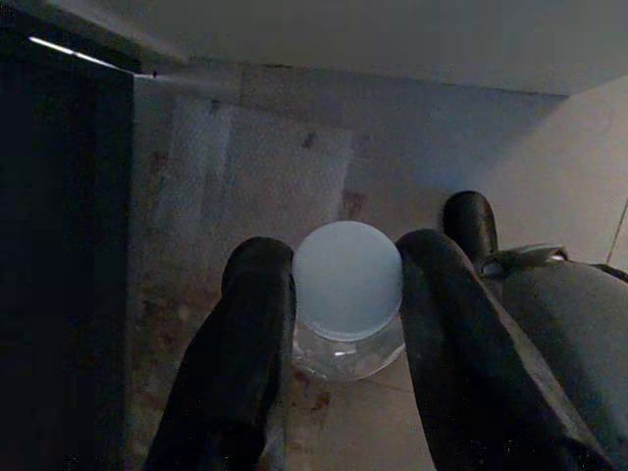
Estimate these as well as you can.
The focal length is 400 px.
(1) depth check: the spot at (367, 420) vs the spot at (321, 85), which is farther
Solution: The spot at (367, 420).
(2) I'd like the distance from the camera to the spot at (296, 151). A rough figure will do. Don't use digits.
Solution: Six hundred forty millimetres.
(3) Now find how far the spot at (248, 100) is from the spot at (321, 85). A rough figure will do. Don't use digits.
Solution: One hundred twenty-one millimetres.
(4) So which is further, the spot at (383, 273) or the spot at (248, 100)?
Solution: The spot at (248, 100).
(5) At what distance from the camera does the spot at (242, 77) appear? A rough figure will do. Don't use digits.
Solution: Six hundred forty-three millimetres.
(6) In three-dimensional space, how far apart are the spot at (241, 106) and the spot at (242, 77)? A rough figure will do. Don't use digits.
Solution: Forty-six millimetres.
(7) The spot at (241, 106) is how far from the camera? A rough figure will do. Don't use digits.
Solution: Six hundred fifty millimetres.
